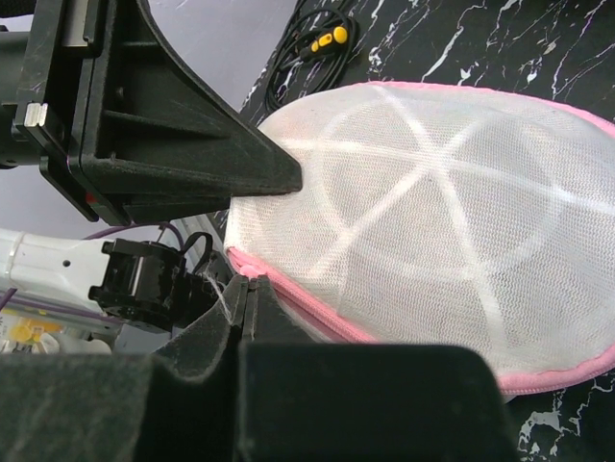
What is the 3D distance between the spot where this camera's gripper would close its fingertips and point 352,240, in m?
0.040

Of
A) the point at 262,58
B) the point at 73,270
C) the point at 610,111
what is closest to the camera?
the point at 610,111

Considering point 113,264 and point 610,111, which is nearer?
point 610,111

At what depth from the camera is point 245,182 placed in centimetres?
16.2

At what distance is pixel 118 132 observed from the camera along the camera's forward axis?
0.155 meters

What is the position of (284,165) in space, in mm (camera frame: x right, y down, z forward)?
(-9, -26, 167)

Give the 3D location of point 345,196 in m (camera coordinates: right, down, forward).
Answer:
(0.014, -0.013, 0.159)

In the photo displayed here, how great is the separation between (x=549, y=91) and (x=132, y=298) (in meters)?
0.371

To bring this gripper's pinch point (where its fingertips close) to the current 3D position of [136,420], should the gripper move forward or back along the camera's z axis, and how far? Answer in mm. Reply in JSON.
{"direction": "back", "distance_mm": 117}

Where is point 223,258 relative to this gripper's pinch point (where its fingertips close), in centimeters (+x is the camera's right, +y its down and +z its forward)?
(-9.0, 1.7, 39.1)

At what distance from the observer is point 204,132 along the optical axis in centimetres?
16.4

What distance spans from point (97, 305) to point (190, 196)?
0.283 meters

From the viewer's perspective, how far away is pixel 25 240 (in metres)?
0.378

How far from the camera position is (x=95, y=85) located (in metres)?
0.149

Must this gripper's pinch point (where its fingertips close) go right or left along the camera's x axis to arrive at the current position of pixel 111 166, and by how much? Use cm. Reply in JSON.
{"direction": "left", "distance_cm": 4.9}

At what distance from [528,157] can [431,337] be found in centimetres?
7.4

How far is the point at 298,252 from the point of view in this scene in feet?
0.511

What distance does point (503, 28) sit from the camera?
13.45 inches

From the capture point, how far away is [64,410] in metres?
0.029

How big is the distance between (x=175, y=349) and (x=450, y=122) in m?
0.136

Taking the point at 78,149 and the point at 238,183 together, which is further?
the point at 238,183

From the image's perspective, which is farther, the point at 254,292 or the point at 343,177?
the point at 343,177

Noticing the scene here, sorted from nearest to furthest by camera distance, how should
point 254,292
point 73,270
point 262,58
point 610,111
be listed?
point 254,292 → point 610,111 → point 73,270 → point 262,58

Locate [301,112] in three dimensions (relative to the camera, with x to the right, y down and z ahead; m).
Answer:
(-0.003, -0.053, 0.188)

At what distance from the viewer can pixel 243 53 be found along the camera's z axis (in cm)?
65.3

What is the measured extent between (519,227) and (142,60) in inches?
6.23
